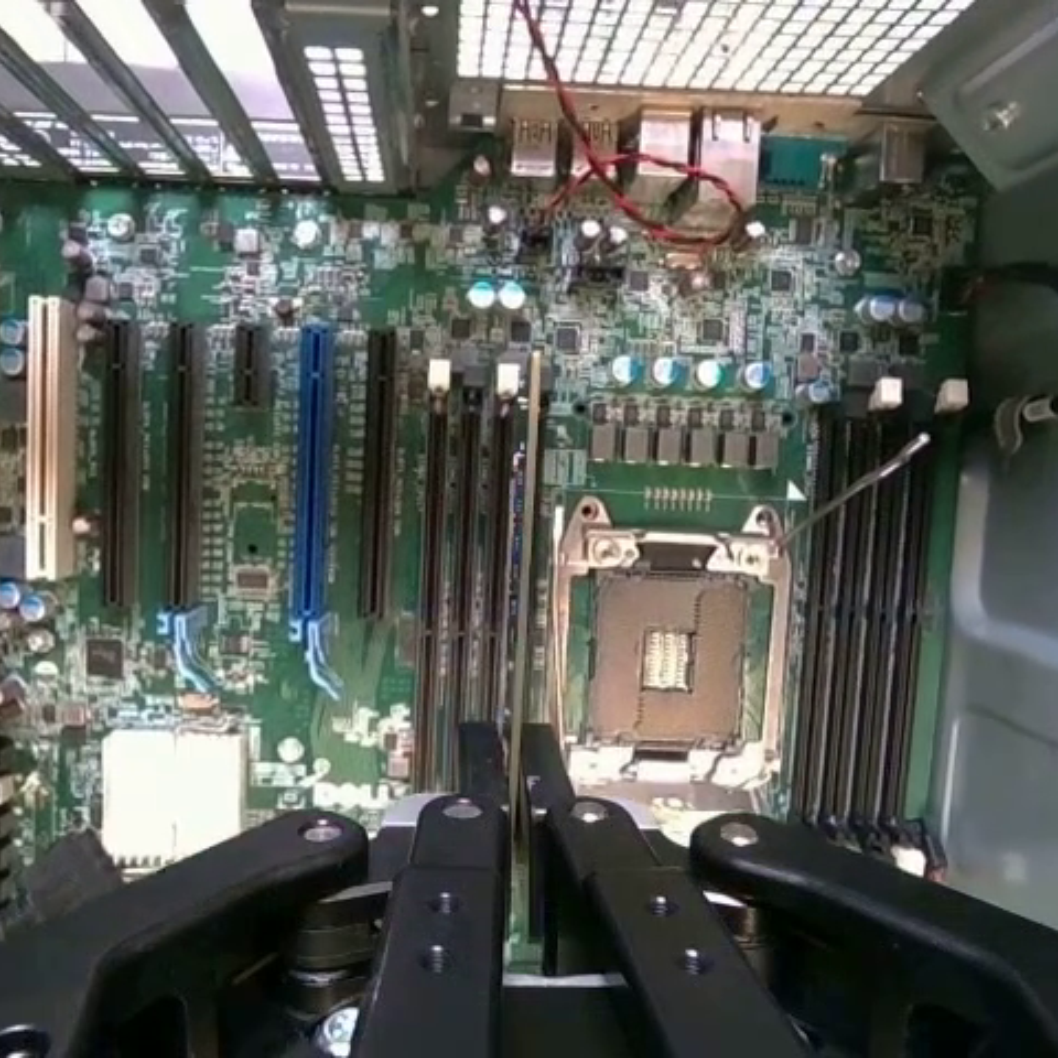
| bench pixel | no bench in this image |
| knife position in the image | not in frame |
